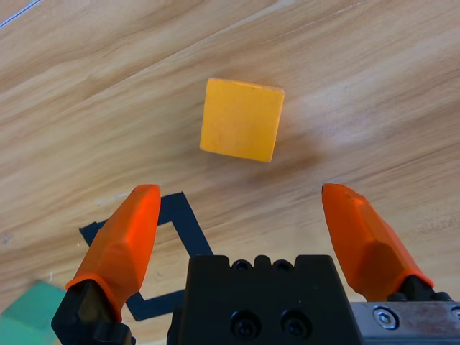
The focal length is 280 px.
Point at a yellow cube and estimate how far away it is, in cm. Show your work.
Location: (241, 114)
Edges: (203, 113), (278, 126)
Size in pixels = √((278 − 203)² + (126 − 113)²) = 76 px
True size ≈ 4.0 cm
Depth = focal length × true size / size in pixels = 280 × 4.0 / 76 = 14.7 cm
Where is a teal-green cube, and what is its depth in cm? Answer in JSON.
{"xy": [26, 320], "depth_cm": 23.0}
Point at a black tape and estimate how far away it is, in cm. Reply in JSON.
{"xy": [176, 211], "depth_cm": 21.7}
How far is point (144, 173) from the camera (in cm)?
21.1
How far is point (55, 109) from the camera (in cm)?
20.5
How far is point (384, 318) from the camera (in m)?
0.07
